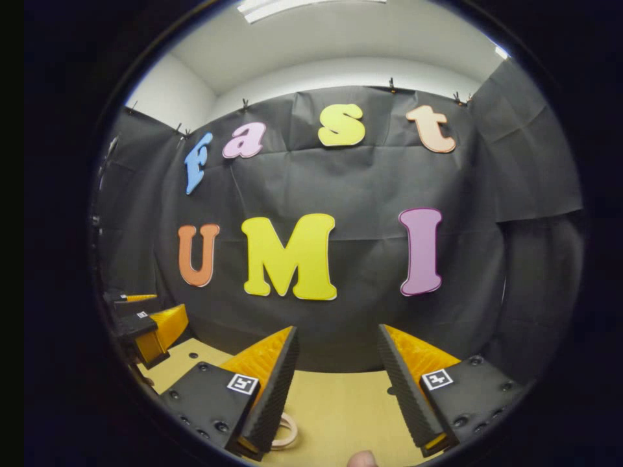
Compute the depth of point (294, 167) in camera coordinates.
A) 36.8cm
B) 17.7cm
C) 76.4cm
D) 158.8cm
C)
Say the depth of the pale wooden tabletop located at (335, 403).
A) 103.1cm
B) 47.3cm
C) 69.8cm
B)
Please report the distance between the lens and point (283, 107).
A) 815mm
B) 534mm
A)
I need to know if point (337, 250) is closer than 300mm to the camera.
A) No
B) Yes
A)
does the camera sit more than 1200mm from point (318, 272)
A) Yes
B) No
B)
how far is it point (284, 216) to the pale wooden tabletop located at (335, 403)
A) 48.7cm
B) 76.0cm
B)
